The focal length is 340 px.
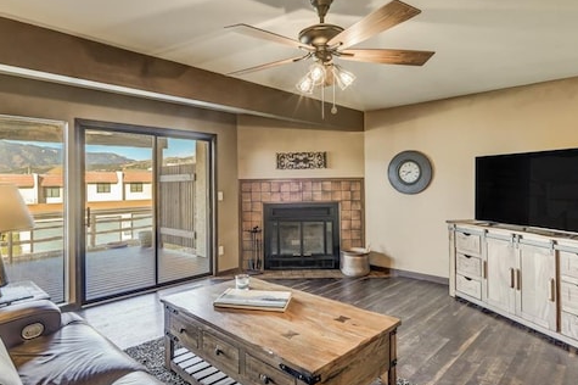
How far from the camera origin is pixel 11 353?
1.65 m

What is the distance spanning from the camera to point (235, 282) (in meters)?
2.60

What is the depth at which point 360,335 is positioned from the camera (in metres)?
1.88

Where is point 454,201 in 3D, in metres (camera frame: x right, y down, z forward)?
(2.12, 0.11, 4.58)

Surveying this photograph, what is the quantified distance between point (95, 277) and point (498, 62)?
4.86m

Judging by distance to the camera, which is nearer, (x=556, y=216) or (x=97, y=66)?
(x=97, y=66)

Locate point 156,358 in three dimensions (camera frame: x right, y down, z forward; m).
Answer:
(-1.01, 1.26, 2.53)

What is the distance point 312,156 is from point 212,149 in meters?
1.50

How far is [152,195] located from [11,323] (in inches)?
98.7

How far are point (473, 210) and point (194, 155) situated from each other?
3671mm

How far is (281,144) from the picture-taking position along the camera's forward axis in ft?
16.8

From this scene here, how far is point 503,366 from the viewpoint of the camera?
2664 mm

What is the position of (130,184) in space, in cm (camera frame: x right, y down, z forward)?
(-195, -10, 402)

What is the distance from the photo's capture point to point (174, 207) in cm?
443

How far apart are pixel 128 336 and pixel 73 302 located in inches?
38.0

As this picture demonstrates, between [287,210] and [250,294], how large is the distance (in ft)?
9.34

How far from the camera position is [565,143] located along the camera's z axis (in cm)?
383

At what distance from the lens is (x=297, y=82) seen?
12.2ft

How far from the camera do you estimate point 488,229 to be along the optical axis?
3682mm

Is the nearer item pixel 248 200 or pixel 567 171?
pixel 567 171

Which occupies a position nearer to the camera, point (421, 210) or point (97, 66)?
point (97, 66)

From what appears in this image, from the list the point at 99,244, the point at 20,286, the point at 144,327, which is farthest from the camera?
the point at 99,244

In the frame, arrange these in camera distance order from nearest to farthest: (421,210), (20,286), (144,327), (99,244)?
(20,286), (144,327), (99,244), (421,210)
